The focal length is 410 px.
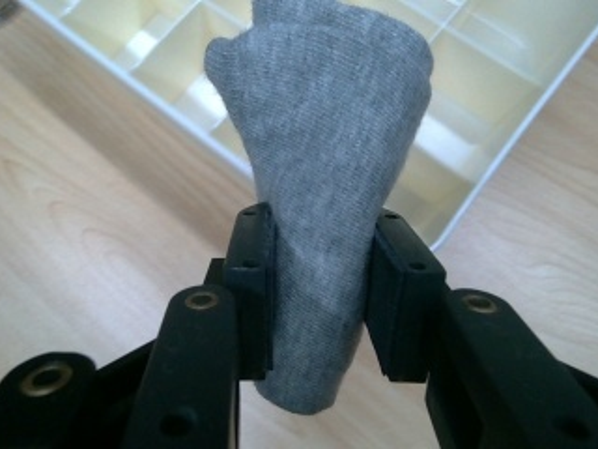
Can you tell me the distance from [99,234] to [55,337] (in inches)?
2.56

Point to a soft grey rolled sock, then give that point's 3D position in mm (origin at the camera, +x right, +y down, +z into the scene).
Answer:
(327, 176), at (6, -10, 89)

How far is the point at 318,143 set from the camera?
0.09 m

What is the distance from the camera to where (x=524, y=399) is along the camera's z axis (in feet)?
0.17

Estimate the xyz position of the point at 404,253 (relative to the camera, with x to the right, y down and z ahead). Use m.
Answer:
(0.021, 0.006, 0.083)

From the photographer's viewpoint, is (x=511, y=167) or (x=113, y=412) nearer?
(x=113, y=412)

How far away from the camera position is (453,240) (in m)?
0.24

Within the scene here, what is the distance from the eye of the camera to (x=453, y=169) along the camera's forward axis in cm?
24.6

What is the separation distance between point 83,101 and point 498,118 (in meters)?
0.26

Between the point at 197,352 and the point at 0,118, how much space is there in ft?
0.95

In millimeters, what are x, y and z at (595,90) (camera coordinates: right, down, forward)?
(181, -82, 254)

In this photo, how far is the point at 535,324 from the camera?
226 mm

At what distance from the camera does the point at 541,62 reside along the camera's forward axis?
0.838 feet

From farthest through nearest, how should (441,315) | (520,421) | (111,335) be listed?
(111,335) → (441,315) → (520,421)

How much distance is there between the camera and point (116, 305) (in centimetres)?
23.5

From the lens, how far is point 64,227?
246 mm

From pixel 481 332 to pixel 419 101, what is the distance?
0.05 m

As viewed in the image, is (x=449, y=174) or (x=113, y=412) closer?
(x=113, y=412)
